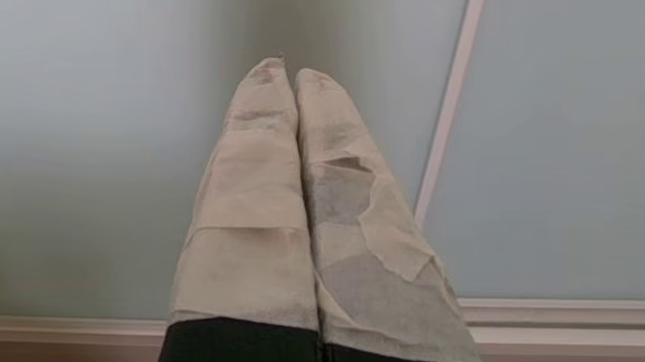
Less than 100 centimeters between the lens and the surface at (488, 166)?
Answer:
yes
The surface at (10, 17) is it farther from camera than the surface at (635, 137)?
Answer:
no
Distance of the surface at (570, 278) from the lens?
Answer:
roughly 80.4 centimeters
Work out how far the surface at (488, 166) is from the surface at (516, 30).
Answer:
roughly 14.8 centimeters
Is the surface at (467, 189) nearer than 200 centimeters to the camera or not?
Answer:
yes
